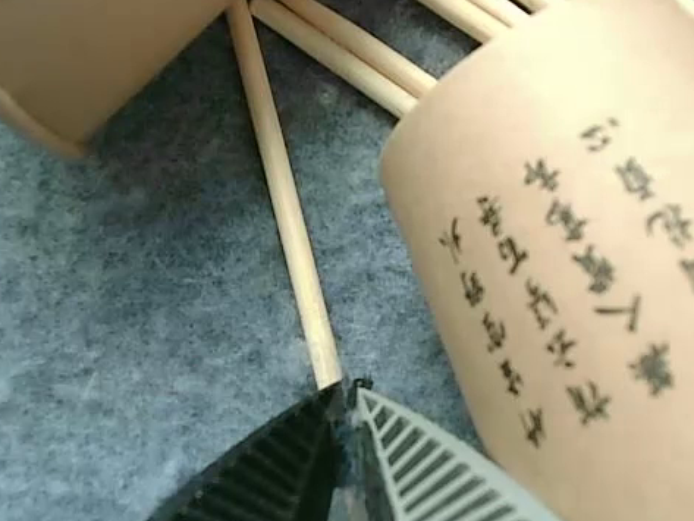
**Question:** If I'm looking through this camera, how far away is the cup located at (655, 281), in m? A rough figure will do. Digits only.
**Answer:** 0.07

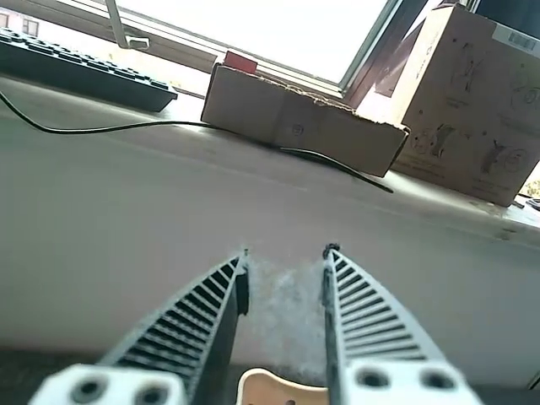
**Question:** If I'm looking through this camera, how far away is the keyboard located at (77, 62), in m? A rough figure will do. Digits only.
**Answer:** 0.29

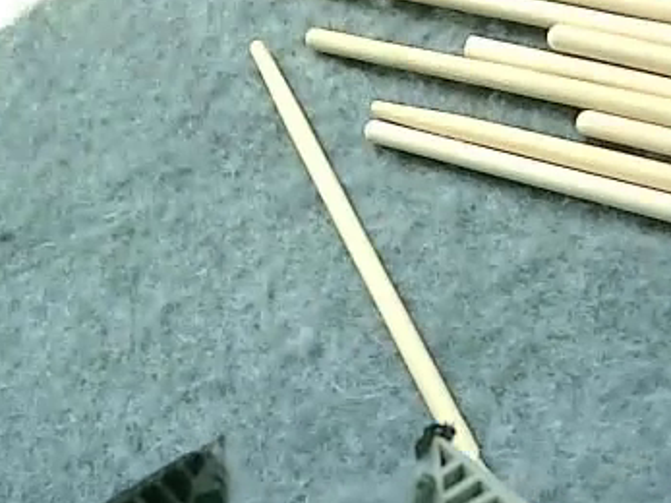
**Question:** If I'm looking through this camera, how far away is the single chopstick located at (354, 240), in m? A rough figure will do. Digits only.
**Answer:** 0.22

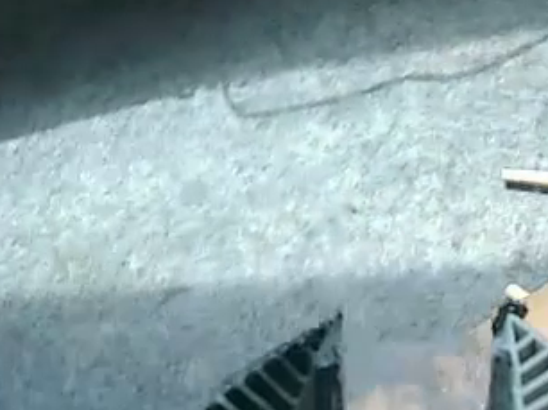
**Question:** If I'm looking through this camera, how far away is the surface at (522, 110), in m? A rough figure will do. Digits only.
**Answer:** 0.32

